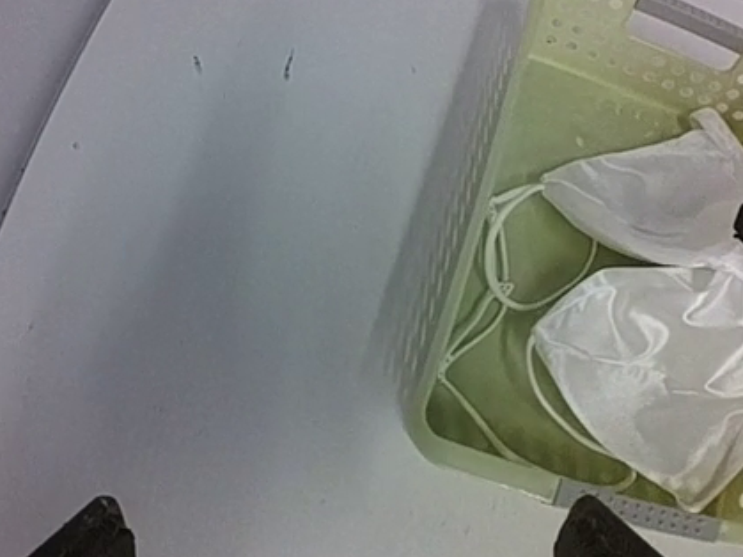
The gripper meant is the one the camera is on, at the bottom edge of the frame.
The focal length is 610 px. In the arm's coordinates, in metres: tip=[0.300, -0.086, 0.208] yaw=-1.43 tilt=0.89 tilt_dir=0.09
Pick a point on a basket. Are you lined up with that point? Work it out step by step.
Basket: pixel (589, 91)
Where the gripper would land if it went straight down: (324, 510)
Offset right in the picture ≈ 0.173 m
Offset up in the picture ≈ 0.253 m
Picture right, in the arm's axes = (cos(yaw), sin(yaw)) = (cos(-1.43), sin(-1.43)) = (0.140, -0.990)
Picture up, in the arm's axes = (-sin(yaw), cos(yaw)) = (0.990, 0.140)
Move = offset right × picture right + offset up × picture up = 0.173 × (0.140, -0.990) + 0.253 × (0.990, 0.140) = (0.275, -0.136) m
Target = tip + move = (0.300, -0.086) + (0.275, -0.136) = (0.575, -0.222) m
Length of the move = √(0.275² + (-0.136)²) = 0.307 m
Lined up (within 0.02 m)? 0.307 ≥ 0.02, so no
